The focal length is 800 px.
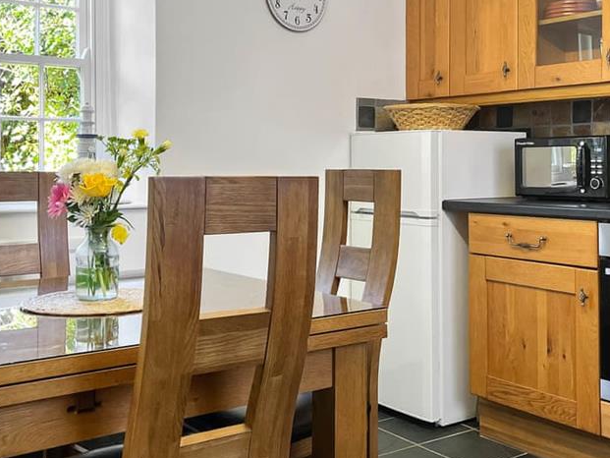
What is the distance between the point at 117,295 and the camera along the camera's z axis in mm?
2035

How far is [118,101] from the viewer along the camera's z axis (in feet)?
11.5

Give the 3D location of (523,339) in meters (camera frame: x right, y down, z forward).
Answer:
(0.84, 0.42, 3.03)

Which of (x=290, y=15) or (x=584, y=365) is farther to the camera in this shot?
(x=290, y=15)

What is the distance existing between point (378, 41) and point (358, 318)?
96.2 inches

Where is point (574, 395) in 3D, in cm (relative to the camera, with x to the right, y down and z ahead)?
(97, 60, 284)

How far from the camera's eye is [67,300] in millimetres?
2003

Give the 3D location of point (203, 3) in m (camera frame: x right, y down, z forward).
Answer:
(-0.43, -0.97, 3.39)

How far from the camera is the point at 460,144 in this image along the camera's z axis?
3331 mm

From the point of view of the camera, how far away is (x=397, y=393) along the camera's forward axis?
11.4 feet

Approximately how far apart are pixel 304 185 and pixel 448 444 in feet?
6.81

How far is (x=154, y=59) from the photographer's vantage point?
3.28m

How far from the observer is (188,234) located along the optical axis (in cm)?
128

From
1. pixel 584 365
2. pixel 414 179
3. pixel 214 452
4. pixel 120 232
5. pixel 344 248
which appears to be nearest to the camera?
pixel 214 452

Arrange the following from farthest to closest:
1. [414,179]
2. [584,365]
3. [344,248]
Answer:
[414,179] > [584,365] > [344,248]

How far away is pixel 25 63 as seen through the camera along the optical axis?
11.0 ft

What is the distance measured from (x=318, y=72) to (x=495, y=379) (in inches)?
63.9

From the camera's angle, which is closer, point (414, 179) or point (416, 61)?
point (414, 179)

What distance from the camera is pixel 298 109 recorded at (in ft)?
12.1

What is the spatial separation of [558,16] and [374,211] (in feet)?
5.33

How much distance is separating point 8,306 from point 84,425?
60 centimetres

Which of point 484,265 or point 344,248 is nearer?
point 344,248

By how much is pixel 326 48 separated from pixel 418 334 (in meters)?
1.42
